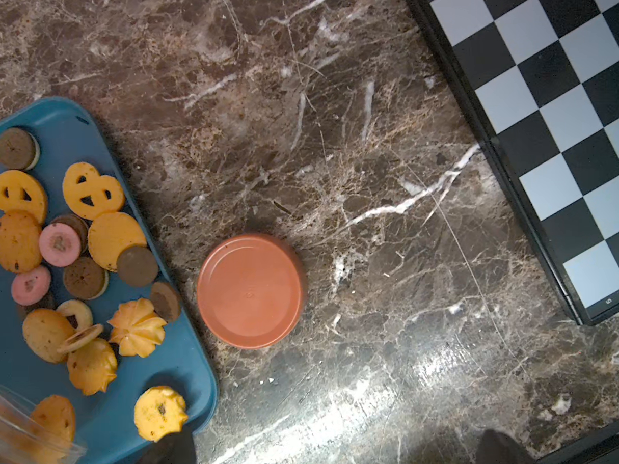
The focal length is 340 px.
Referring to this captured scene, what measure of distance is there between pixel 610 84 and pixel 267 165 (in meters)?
0.247

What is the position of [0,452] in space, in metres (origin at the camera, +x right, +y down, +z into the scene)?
(-0.172, 0.115, 0.196)

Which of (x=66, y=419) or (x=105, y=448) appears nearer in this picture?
(x=66, y=419)

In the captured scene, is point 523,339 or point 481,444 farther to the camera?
point 523,339

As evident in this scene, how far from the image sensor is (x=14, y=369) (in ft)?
0.947

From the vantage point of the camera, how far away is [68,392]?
28.3 cm

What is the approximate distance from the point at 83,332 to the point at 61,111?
0.164 meters

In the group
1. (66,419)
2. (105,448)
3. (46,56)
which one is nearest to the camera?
(66,419)

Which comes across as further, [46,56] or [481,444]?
[46,56]

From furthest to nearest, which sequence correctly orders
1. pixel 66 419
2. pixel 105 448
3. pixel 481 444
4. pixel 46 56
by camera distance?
pixel 46 56 > pixel 105 448 > pixel 66 419 > pixel 481 444

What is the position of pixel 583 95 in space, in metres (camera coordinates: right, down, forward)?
(0.187, -0.086, 0.227)

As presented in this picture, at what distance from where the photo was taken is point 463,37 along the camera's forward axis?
23.7cm

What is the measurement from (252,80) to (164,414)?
0.250 meters

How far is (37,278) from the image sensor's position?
0.278 metres

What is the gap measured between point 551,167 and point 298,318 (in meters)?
0.204

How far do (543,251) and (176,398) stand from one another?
0.957 ft

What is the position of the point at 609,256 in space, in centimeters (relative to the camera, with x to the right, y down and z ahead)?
(20.7, 1.6, 22.1)

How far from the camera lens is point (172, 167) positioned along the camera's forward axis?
28.6 centimetres

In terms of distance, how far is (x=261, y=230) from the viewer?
277mm

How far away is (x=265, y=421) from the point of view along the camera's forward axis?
272mm

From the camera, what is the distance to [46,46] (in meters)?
0.300

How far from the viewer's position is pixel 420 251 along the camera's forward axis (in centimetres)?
26.3
